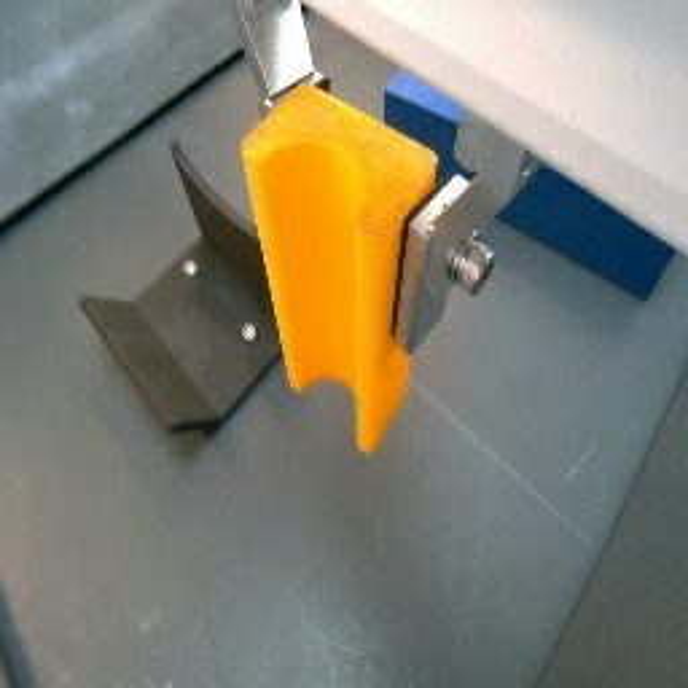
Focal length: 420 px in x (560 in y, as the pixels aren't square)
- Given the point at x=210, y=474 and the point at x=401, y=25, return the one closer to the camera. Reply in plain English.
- The point at x=401, y=25 is closer.
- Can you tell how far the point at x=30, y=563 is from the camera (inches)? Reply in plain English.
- I'd say 10.0in.
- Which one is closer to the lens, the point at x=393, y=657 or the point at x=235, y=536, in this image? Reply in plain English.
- That's the point at x=393, y=657.
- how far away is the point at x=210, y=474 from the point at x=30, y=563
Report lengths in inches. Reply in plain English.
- I'd say 4.5in.
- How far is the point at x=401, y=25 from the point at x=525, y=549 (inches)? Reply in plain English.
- My estimate is 8.6in.
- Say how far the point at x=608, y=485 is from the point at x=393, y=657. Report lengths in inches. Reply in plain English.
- Roughly 5.6in.
